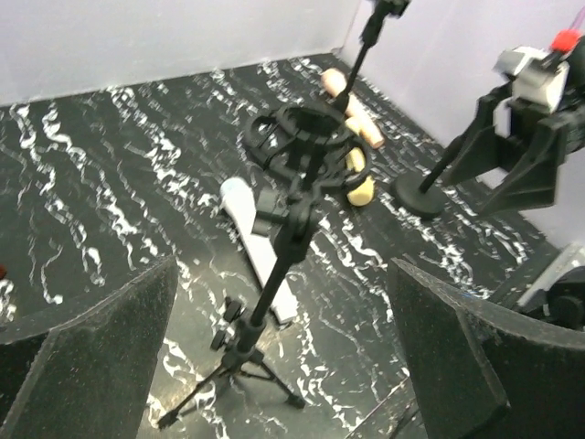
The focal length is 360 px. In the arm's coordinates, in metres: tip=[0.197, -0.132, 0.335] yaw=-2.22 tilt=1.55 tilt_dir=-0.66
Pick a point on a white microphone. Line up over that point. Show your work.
White microphone: at (239, 203)
Going straight down, the gripper lands at: (209, 415)
Error right in the image: about 0.003 m
Error up in the image: about 0.279 m
Image right, in the arm's axes = (cos(yaw), sin(yaw)) = (cos(-2.22), sin(-2.22)) = (-0.605, -0.797)
Image up, in the arm's axes = (-sin(yaw), cos(yaw)) = (0.797, -0.605)
Move = error right * image right + error up * image up = 0.003 * (-0.605, -0.797) + 0.279 * (0.797, -0.605) = (0.221, -0.171) m
New position = tip + move = (0.197, -0.132) + (0.221, -0.171) = (0.418, -0.303) m
Length of the move = sqrt(0.221^2 + (-0.171)^2) = 0.279 m
Lined up before moving (within 0.02 m)? 0.279 >= 0.02, so no
